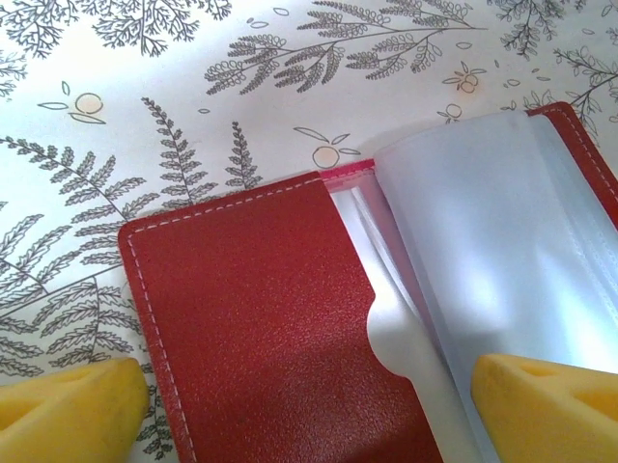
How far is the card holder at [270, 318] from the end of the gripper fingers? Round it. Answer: 0.02 metres.
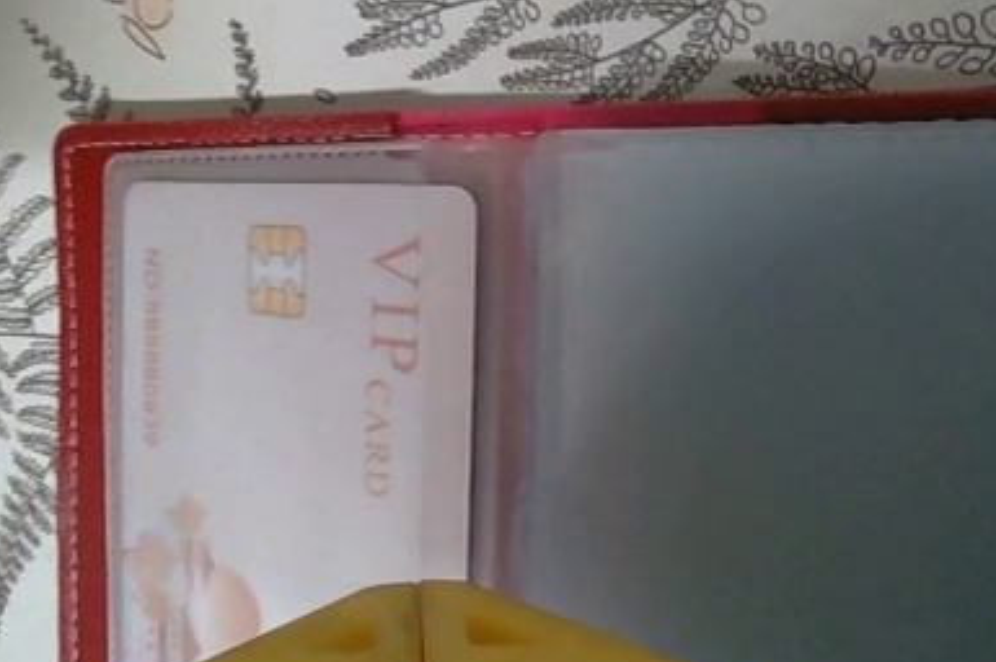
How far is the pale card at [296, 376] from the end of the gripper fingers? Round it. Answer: 0.04 metres.
